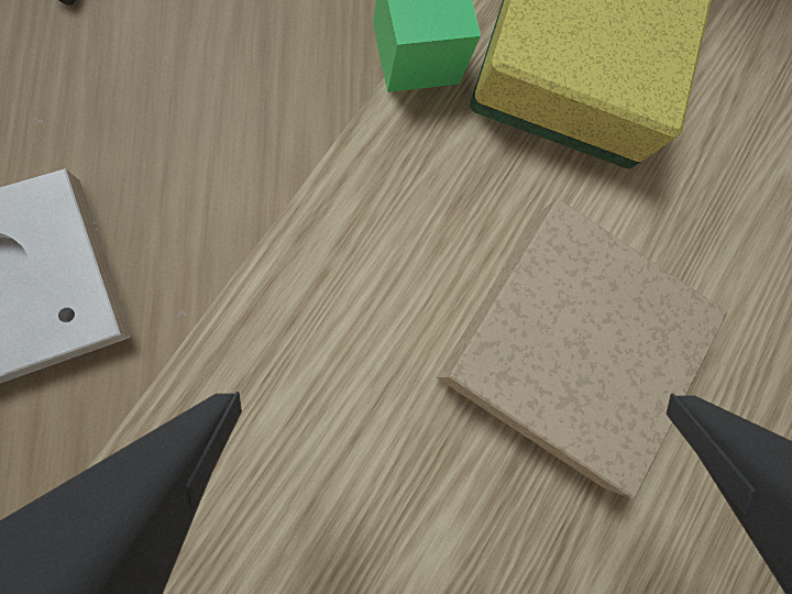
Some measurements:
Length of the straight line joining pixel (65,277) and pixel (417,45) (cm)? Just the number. 13.8
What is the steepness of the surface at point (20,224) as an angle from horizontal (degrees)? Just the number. 0
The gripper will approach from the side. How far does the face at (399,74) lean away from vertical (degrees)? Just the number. 0
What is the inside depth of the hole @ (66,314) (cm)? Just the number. 0.6
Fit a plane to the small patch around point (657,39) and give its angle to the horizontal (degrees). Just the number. 0
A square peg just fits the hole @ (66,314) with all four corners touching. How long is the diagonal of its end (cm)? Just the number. 0.5
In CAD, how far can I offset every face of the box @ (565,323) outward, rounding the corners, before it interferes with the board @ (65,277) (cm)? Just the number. 10.5
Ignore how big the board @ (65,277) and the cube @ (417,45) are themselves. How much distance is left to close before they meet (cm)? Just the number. 11.6
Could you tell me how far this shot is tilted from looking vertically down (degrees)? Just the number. 12
